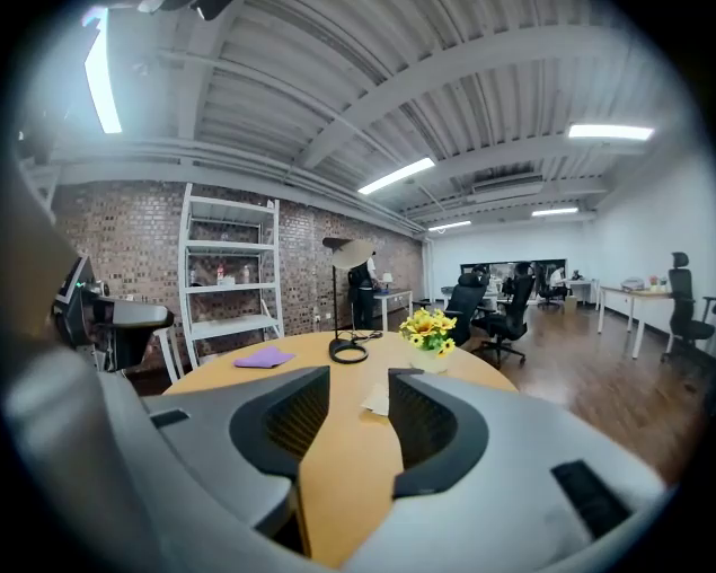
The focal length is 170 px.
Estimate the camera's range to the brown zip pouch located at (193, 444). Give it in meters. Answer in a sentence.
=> I can't find the brown zip pouch in this picture.
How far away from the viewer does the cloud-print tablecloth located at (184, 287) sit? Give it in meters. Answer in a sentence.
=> I can't see the cloud-print tablecloth here.
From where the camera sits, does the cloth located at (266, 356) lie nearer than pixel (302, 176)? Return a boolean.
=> True
